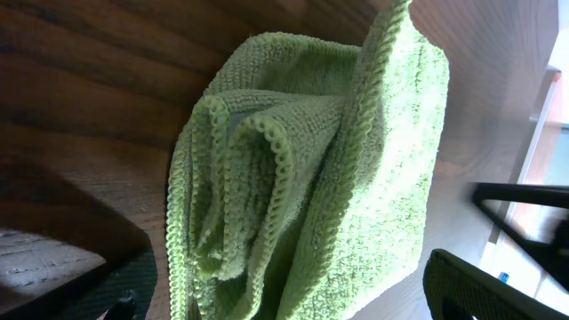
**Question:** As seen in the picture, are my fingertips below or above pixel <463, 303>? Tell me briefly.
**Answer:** The fingertips appear above pixel <463, 303> in the picture.

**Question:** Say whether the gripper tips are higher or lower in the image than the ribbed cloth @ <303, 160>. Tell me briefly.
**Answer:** The gripper tips are lower in the image.

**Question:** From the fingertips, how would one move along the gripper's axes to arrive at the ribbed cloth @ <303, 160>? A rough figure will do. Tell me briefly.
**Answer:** That's 0.01 m right, 0.04 m up and 0.00 m back.

